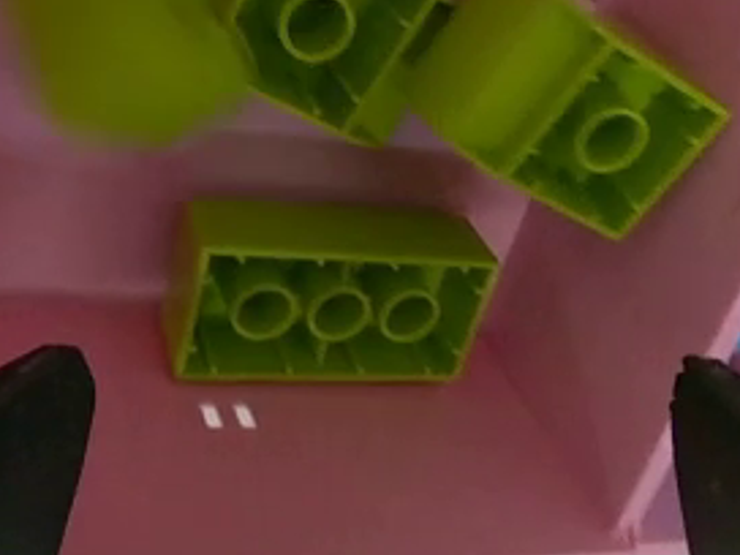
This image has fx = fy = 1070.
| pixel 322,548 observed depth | 188 millimetres |
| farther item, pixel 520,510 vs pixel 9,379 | Pixel 520,510 |
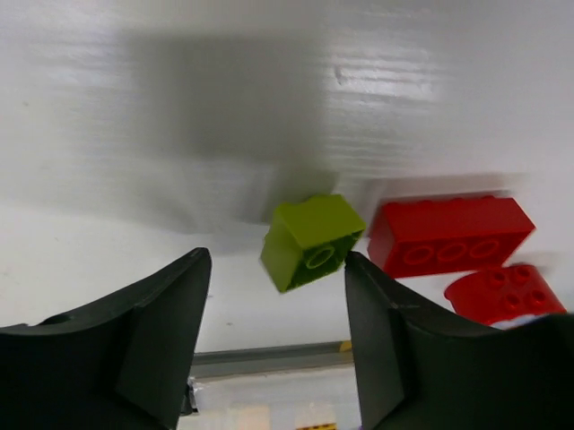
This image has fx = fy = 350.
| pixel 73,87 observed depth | 100 millimetres |
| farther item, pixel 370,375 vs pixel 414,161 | Pixel 414,161 |
